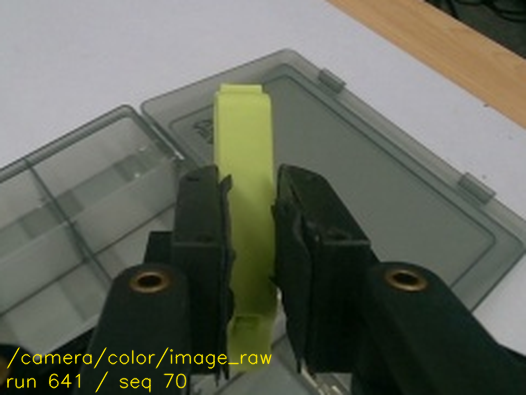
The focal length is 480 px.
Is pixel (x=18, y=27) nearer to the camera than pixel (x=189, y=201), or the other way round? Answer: pixel (x=189, y=201)
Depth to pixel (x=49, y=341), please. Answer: 22.5 centimeters
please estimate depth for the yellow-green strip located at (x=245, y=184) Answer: 9.4 centimeters
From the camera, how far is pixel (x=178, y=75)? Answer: 34.0 centimeters
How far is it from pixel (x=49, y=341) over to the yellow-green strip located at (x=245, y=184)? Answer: 18.2 centimeters
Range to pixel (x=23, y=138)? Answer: 29.1 centimeters
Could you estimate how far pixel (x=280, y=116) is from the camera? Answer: 31.6 centimeters
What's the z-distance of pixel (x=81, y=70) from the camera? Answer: 33.2 centimeters
